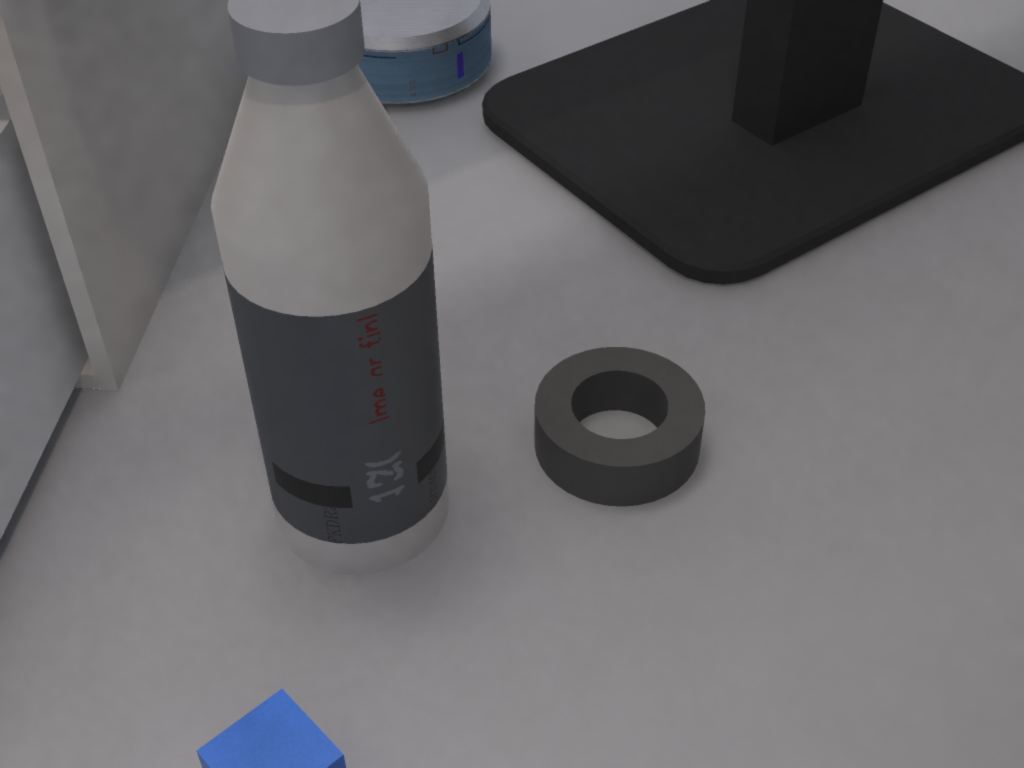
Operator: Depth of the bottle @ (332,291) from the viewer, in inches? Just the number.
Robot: 12.3
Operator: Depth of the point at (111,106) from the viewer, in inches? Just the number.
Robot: 16.9
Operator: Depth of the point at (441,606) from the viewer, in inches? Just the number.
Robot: 15.0
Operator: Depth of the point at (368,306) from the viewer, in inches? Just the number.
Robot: 12.6
